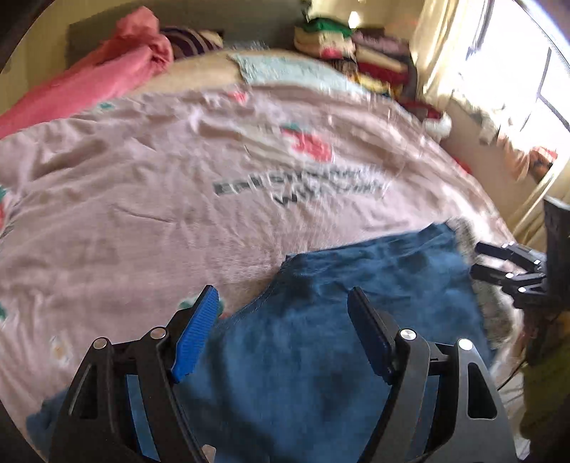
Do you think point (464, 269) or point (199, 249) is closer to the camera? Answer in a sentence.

It's point (199, 249).

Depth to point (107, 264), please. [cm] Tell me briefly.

Somewhere near 14.9 centimeters.

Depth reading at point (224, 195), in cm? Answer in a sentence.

The depth is 21.8 centimeters.

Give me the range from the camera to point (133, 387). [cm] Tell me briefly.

Somewhere near 8.9 centimeters.

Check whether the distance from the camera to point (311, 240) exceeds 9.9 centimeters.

yep

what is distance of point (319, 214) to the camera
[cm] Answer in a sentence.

It's roughly 22.5 centimeters from the lens.

